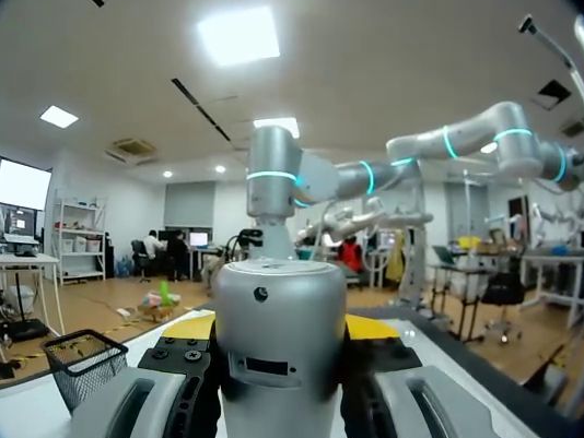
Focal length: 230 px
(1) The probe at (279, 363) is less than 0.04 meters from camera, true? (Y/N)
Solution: N
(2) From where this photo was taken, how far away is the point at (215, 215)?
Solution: 5.11 meters
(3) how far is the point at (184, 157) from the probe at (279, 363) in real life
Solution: 4.76 meters
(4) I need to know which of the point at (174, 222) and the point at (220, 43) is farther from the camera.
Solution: the point at (174, 222)
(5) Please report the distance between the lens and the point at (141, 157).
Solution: 3.90 meters
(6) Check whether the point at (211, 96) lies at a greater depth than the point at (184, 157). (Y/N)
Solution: N
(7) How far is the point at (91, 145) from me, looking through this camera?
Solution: 2.94 meters
